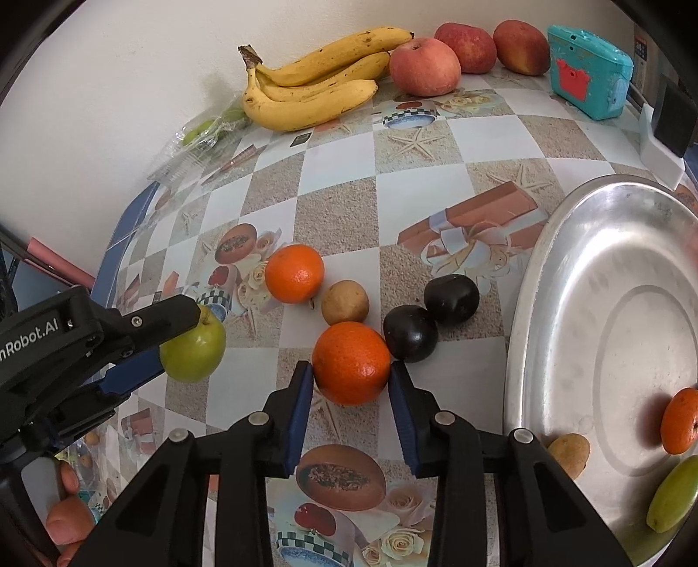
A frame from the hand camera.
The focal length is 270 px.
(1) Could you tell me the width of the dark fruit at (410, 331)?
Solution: 2.4 cm
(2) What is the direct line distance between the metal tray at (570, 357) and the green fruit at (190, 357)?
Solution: 19.2 cm
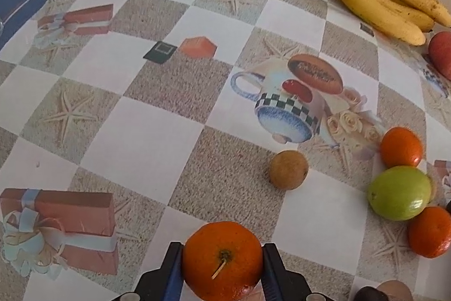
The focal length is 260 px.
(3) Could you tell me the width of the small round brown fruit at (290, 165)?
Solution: 2.4 cm
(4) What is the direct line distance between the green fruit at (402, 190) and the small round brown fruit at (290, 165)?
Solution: 7.9 cm
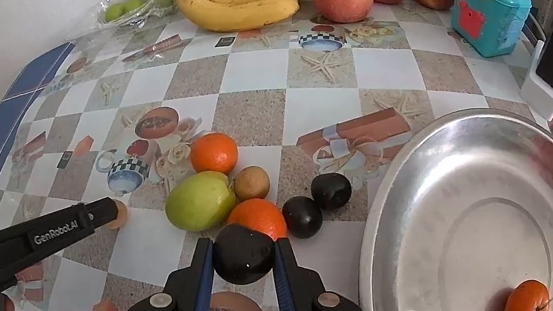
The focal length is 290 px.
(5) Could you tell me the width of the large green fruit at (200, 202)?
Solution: 4.9 cm
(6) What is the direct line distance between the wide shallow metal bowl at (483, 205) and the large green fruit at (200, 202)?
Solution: 20.5 cm
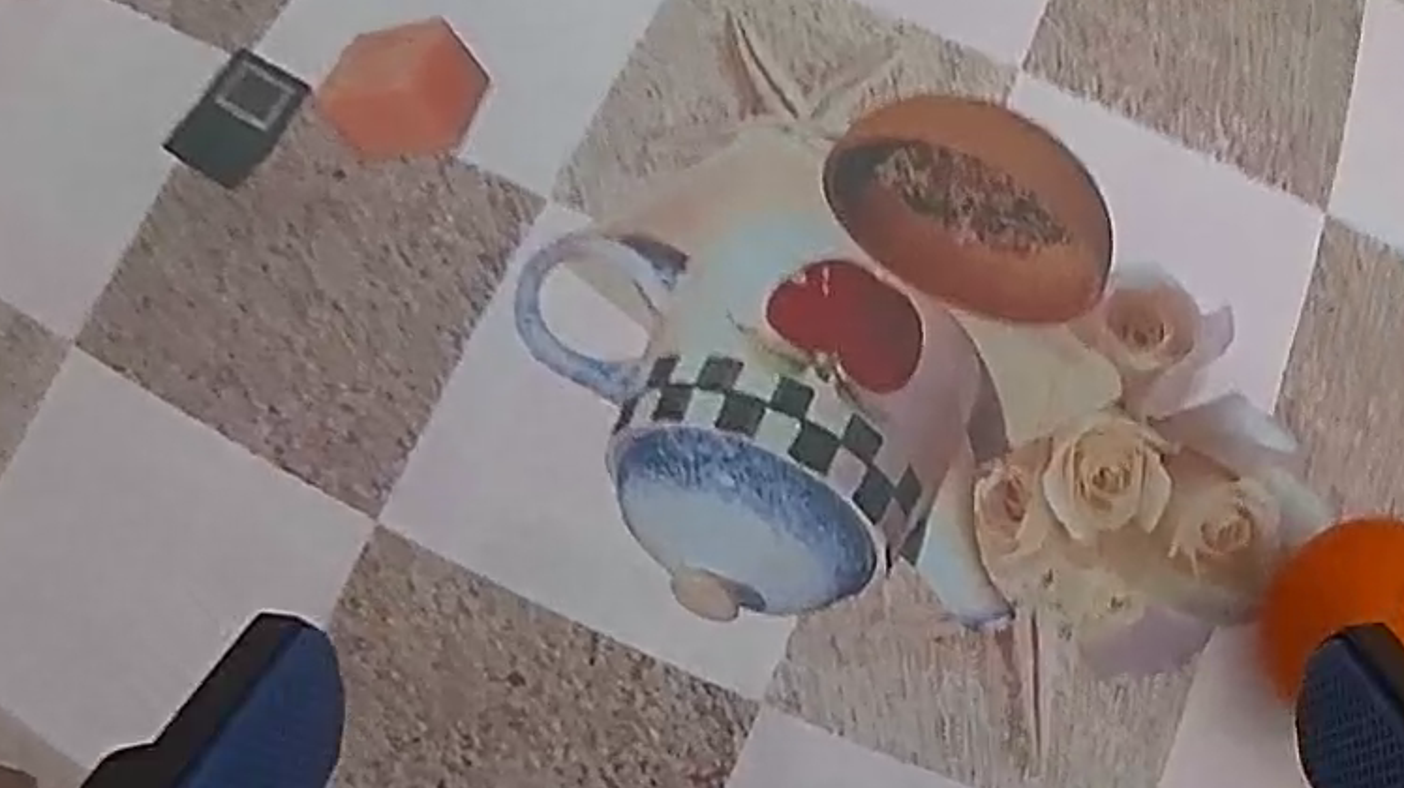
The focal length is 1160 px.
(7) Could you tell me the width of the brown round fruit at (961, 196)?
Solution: 5.2 cm
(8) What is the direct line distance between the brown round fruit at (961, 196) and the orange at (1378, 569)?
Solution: 9.5 cm
